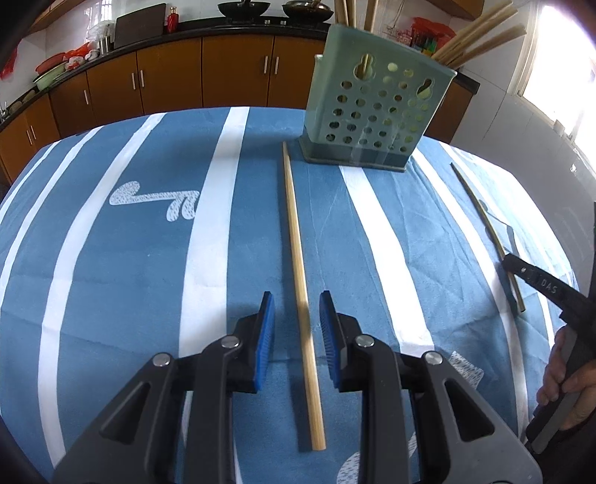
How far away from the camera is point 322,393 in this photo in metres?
0.107

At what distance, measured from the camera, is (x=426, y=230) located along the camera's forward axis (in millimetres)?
199

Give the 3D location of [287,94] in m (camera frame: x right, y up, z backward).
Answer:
(-0.059, 0.881, -1.155)

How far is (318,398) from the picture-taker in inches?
4.05

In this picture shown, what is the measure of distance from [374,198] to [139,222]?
0.216 m

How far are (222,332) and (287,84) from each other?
1.382 metres

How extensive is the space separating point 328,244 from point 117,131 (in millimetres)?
351

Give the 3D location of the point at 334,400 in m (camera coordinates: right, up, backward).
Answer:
(0.021, -0.088, -0.105)

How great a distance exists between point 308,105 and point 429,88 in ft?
0.429

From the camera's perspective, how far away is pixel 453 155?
0.353m

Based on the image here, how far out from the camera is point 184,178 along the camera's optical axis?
19.2 centimetres

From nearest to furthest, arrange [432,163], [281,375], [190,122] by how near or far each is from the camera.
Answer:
[281,375] < [190,122] < [432,163]

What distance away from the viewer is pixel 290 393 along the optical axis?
0.346 feet

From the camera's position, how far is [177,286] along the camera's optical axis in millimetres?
132

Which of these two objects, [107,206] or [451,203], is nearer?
[107,206]

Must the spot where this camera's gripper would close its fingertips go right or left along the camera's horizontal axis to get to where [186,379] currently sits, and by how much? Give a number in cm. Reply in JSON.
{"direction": "left", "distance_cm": 3.5}

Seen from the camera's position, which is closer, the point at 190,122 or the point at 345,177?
the point at 345,177

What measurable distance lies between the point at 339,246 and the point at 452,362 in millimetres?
128

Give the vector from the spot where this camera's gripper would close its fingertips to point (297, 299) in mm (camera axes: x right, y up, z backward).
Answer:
(1, 1, -6)

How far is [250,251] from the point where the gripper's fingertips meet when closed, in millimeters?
50

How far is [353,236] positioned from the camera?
17.8 cm

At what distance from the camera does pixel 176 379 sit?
55 millimetres

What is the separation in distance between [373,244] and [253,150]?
15.9 cm

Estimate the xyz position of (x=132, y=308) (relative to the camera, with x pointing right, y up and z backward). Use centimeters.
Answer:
(-10.7, -4.3, -11.6)

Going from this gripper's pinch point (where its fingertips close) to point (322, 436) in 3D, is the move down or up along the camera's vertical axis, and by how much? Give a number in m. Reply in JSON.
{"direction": "down", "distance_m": 0.067}

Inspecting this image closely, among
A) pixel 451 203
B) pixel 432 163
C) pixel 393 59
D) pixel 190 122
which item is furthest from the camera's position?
pixel 432 163
